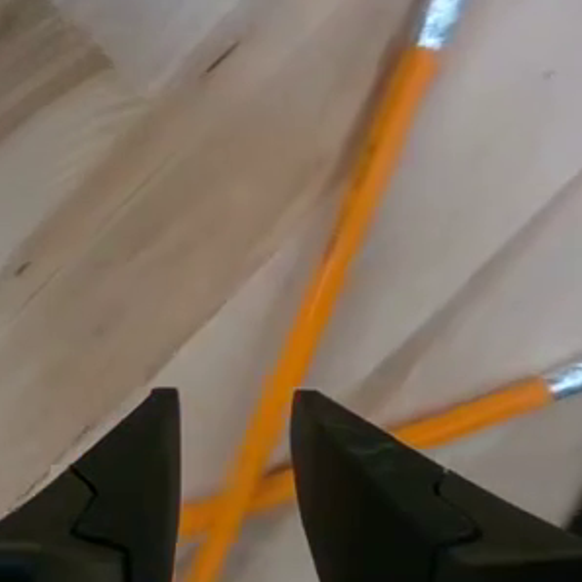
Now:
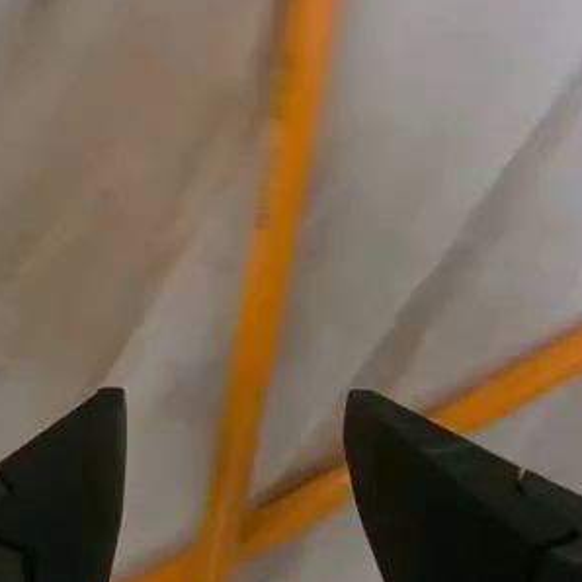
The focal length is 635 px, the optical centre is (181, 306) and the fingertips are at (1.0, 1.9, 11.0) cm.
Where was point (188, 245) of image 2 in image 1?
[265, 262]
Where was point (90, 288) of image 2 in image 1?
[185, 281]
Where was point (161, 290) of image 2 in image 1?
[235, 293]
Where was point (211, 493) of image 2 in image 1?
[237, 456]
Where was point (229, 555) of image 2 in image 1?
[240, 512]
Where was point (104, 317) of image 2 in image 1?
[188, 305]
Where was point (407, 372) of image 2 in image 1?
[398, 390]
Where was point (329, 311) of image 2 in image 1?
[351, 336]
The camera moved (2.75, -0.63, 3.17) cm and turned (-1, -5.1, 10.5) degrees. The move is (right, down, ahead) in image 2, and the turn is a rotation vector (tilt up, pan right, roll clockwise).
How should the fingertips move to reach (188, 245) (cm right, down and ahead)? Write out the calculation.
Same point in image 1: (265, 262)
Lens distortion: small
Without the rotation = (265, 262) rotated by (1, 5.1, -10.5) degrees = (313, 230)
Shift in x = 313 - 188 = 125 px
Pixels from centre = 313 - 181 = 132 px
Depth = (focal length * move right - pixels from centre * move ahead) / shift = (635 * 2.75 - 132 * 3.17) / 125 = (1746.25 - 418.44) / 125 = 1327.81 / 125 = 10.6 cm
Right of the camera = (x - centre x) * depth / focal length = (188 - 181) * 10.6 / 635 = 0.1 cm
Down from the camera = (y - centre y) * depth / focal length = (245 - 306) * 10.6 / 635 = -1.0 cm
Offset = (right, down, depth) - fingertips = (0.1, -1.0, 10.6) - (1.0, 1.9, 11.0) = (-0.9, -2.9, -0.4) cm
Is that point where the fingertips would close? no
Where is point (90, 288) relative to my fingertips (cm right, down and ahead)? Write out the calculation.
Same point in image 1: (185, 281)
Lens distortion: small
Without the rotation = (185, 281) rotated by (1, 5.1, -10.5) degrees = (236, 264)
Shift in x = 236 - 90 = 146 px
Pixels from centre = 236 - 181 = 55 px
Depth = (focal length * move right - pixels from centre * move ahead) / shift = (635 * 2.75 - 55 * 3.17) / 146 = (1746.25 - 174.35) / 146 = 1571.9 / 146 = 10.8 cm
Right of the camera = (x - centre x) * depth / focal length = (90 - 181) * 10.8 / 635 = -1.5 cm
Down from the camera = (y - centre y) * depth / focal length = (288 - 306) * 10.8 / 635 = -0.3 cm
Offset = (right, down, depth) - fingertips = (-1.5, -0.3, 10.8) - (1.0, 1.9, 11.0) = (-2.5, -2.2, -0.2) cm
Is that point where the fingertips would close? no
